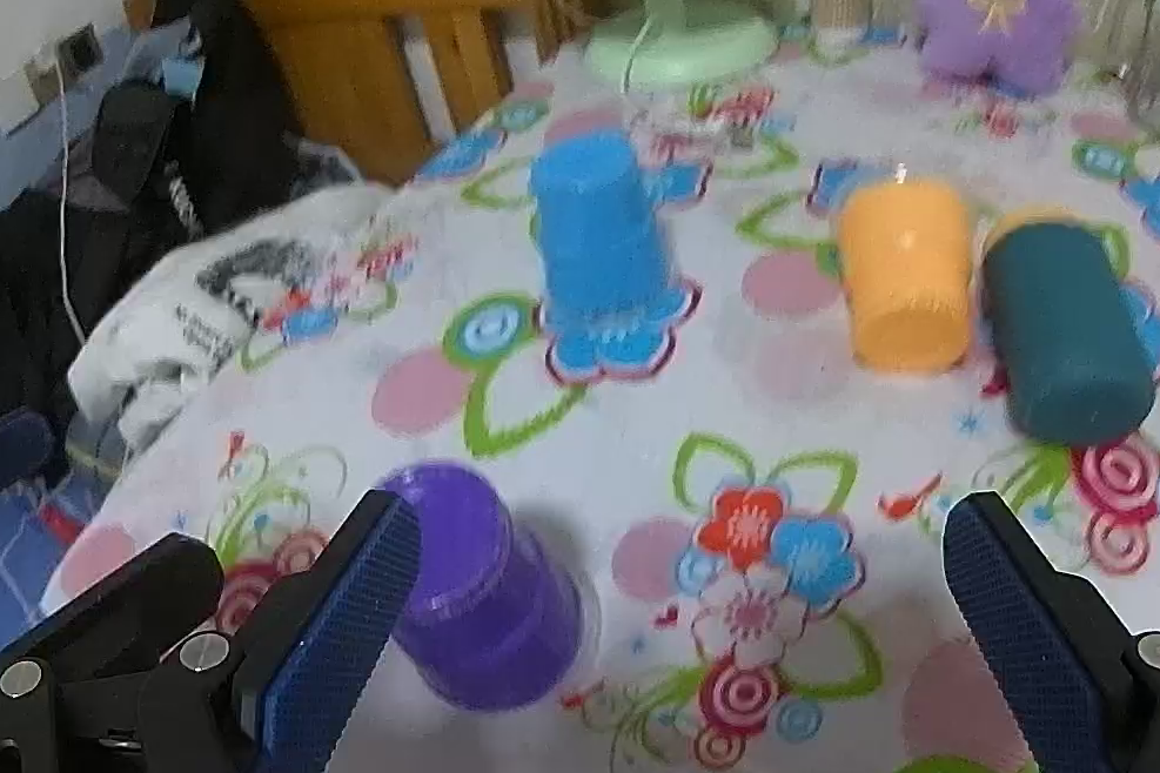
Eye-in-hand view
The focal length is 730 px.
**Question:** Putting the orange cup located at (905, 234) into the spot the purple cup located at (487, 626) currently occupies means moving it which way in the image, left or right?
**Answer:** left

**Question:** In a horizontally flipped copy of this photo, is the purple cup located at (487, 626) to the left or right of the orange cup located at (905, 234)?
**Answer:** right

